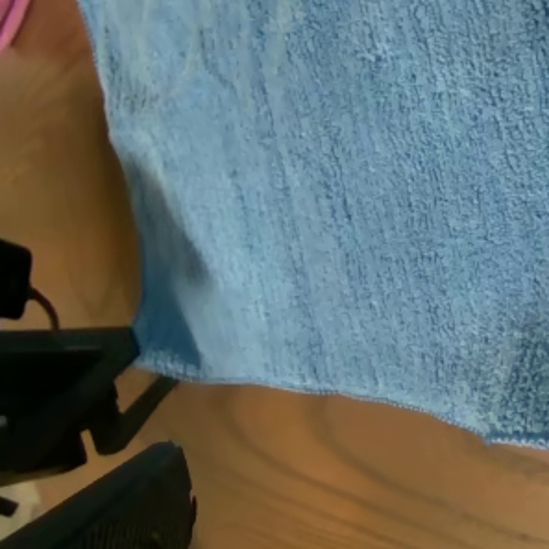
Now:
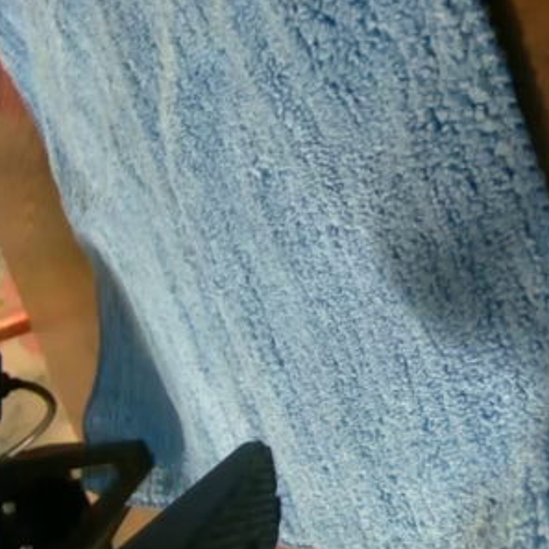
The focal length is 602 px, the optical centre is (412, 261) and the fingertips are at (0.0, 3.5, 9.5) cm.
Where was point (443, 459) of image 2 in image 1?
[495, 260]
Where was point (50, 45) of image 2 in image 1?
out of view
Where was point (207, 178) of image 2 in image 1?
[315, 65]
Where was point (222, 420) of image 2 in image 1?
[256, 292]
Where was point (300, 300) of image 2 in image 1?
[389, 155]
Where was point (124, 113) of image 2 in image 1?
[221, 19]
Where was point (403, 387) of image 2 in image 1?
[473, 208]
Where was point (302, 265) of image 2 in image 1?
[397, 127]
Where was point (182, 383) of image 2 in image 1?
[211, 269]
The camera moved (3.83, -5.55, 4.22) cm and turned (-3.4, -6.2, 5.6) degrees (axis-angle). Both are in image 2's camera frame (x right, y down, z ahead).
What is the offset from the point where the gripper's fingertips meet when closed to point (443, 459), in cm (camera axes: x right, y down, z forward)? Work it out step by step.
Match in image 1: (495, 260)
Lens distortion: small
With the camera's turn undone = (495, 260) rotated by (3.4, 6.2, -5.6) degrees = (561, 212)
Parallax in y = 212 - 459 = -247 px
Pixels from centre = 212 - 261 = -49 px
Depth = (focal length * move down - pixels from centre * move ahead) / parallax = (602 * (-5.55) - (-49) * 4.22) / (-247) = (-3341.1 - (-206.78)) / (-247) = -3134.32 / (-247) = 12.7 cm
Right of the camera = (x - centre x) * depth / focal length = (443 - 412) * 12.7 / 602 = 0.7 cm
Down from the camera = (y - centre y) * depth / focal length = (459 - 261) * 12.7 / 602 = 4.2 cm
Offset = (right, down, depth) - fingertips = (0.7, 4.2, 12.7) - (0.0, 3.5, 9.5) = (0.7, 0.7, 3.2) cm
Between the fingers? no
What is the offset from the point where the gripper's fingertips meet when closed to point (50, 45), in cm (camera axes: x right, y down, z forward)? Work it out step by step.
Match in image 1: out of view, so can't triangulate
Estimated depth: about 24.0 cm
Right of the camera: about -14.6 cm
Down from the camera: about -8.8 cm
Offset = (right, down, depth) - fingertips = (-14.6, -8.8, 24.0) - (0.0, 3.5, 9.5) = (-14.6, -12.3, 14.5) cm
Between the fingers? no
